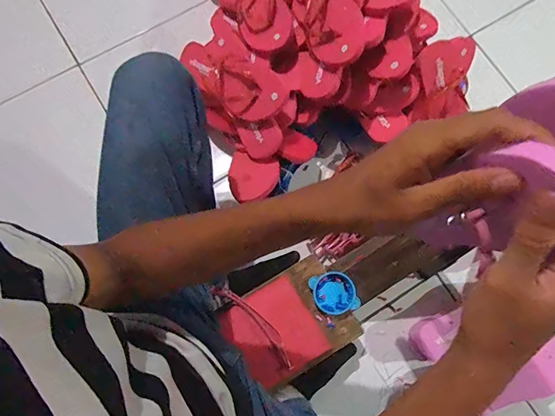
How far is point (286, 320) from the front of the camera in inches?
24.57

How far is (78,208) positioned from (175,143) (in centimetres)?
15.6

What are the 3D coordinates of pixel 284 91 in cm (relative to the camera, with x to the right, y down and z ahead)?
(1.3, -20.6, 68.0)

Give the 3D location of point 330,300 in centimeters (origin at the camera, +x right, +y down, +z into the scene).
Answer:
(9.1, 15.9, 63.5)

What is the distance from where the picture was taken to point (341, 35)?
0.63m

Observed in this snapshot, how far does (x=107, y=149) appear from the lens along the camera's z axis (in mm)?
488

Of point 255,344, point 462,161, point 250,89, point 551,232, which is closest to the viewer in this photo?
point 551,232

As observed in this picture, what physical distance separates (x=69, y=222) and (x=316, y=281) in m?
0.39

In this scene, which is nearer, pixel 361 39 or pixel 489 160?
pixel 489 160

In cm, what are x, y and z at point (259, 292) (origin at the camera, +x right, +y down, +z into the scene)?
(-3.0, 14.4, 63.6)

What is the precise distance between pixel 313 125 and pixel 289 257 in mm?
263

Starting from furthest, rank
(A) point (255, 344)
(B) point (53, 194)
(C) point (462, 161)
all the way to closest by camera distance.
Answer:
(A) point (255, 344)
(B) point (53, 194)
(C) point (462, 161)

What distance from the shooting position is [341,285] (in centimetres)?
64.1

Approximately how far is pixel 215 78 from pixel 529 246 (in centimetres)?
61.5

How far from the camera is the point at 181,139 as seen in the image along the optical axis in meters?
0.52

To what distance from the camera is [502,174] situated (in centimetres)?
21.6

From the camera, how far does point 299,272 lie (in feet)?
2.13

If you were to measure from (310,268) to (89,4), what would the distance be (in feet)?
2.63

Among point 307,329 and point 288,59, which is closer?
point 307,329

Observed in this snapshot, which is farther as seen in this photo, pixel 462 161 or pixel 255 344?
pixel 255 344

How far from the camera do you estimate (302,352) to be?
60.7 cm

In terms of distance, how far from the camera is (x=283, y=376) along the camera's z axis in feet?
1.94

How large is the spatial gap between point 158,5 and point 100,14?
0.15 metres
